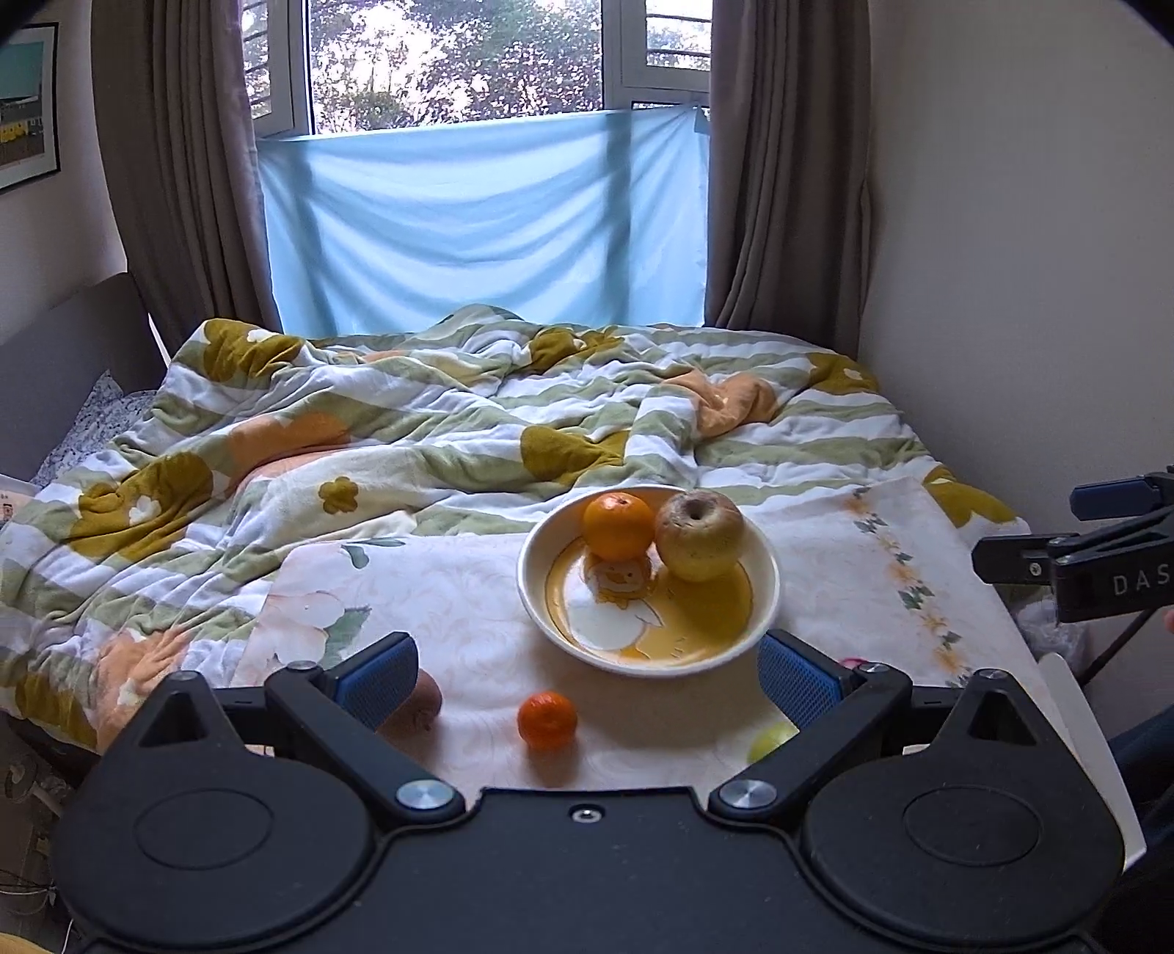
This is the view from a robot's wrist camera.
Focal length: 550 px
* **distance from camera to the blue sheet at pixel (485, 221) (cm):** 137
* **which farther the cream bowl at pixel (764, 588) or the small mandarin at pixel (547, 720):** cream bowl
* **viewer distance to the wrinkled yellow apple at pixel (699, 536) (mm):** 388
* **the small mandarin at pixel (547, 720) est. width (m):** 0.04
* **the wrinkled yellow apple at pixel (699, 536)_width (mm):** 67
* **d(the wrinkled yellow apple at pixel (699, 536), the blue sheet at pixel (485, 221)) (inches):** 53
